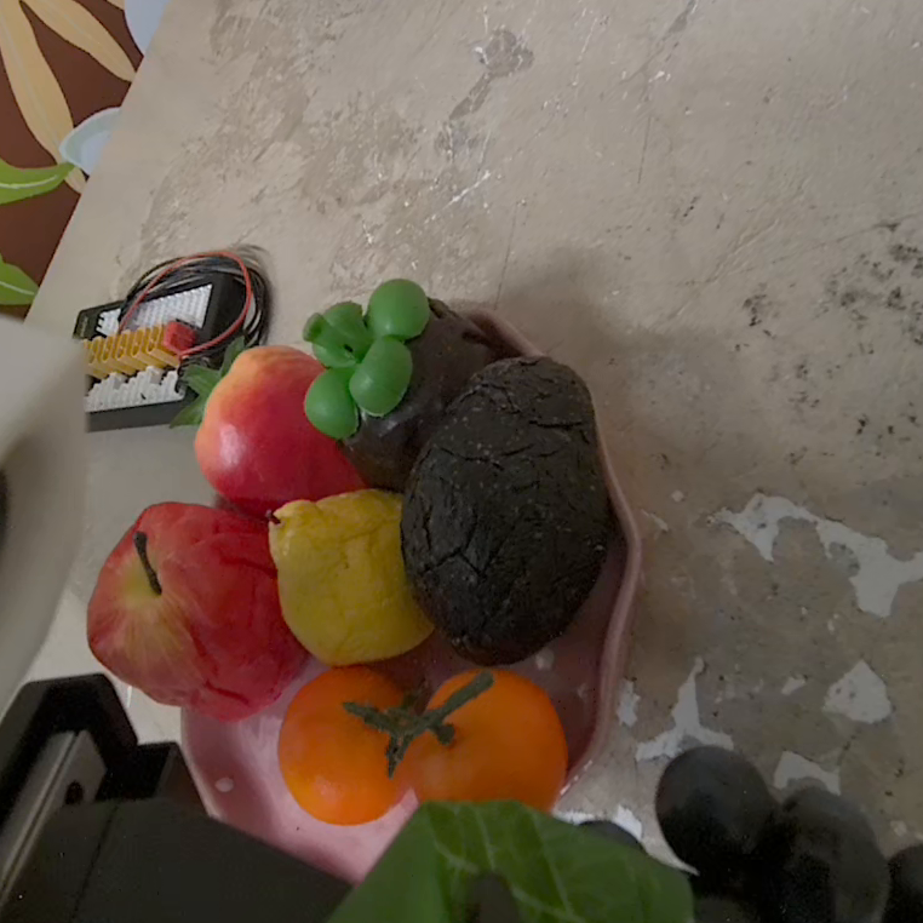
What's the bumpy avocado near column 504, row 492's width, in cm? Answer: 5.7 cm
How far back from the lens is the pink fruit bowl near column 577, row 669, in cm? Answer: 24.0 cm
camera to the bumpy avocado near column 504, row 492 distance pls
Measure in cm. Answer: 20.8 cm
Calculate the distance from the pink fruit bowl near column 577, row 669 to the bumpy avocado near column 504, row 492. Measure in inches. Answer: 2.5 in
